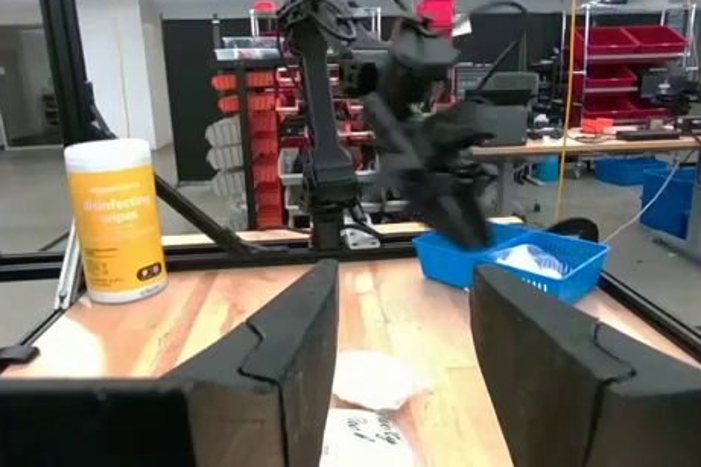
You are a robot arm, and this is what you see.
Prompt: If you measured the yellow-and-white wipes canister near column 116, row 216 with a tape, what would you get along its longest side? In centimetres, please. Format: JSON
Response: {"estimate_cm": 21.8}

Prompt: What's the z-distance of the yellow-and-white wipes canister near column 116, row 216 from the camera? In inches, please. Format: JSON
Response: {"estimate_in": 25.2}

